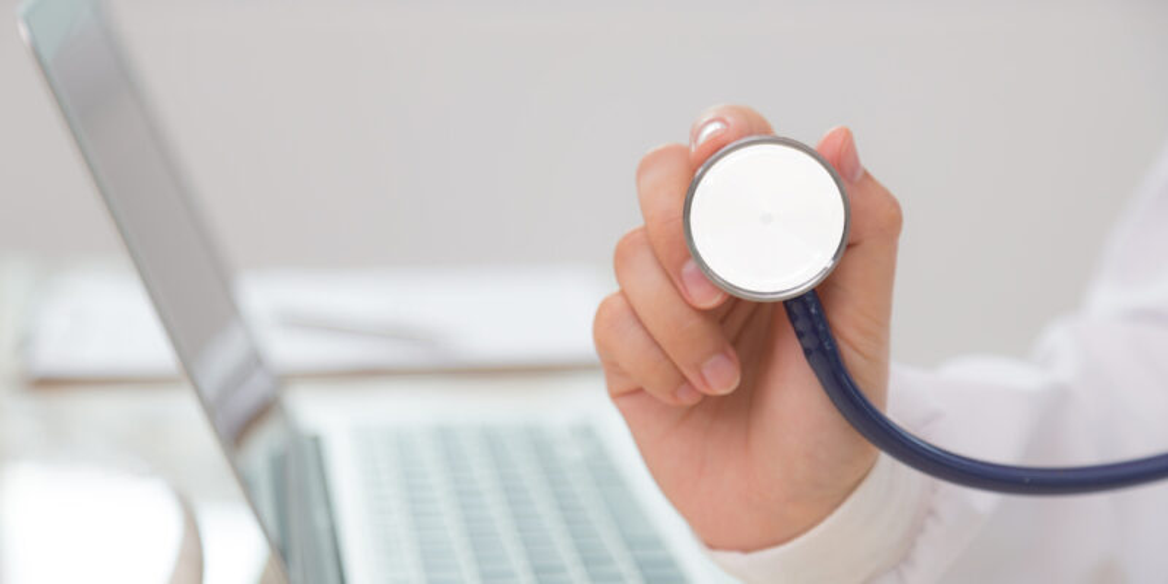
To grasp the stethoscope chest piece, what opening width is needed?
4.5 cm or so.

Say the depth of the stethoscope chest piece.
It's about 50.4 cm away.

